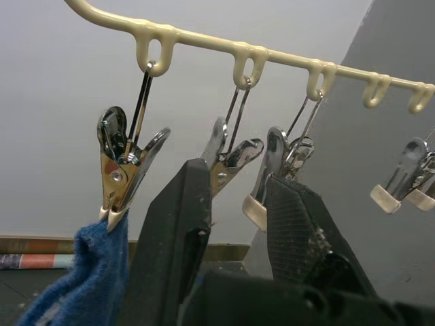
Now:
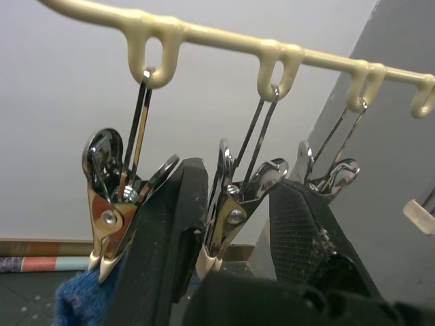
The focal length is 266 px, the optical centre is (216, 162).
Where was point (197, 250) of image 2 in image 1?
on the gripper
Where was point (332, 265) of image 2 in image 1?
on the gripper
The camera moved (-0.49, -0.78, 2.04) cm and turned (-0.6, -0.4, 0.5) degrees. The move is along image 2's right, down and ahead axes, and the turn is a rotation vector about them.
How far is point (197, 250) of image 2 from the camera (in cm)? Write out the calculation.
Same point in image 1: it moves with the camera, so can't triangulate
Depth ≈ 6.7 cm
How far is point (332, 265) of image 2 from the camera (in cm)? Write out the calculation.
Same point in image 1: it moves with the camera, so can't triangulate
Depth ≈ 6.0 cm
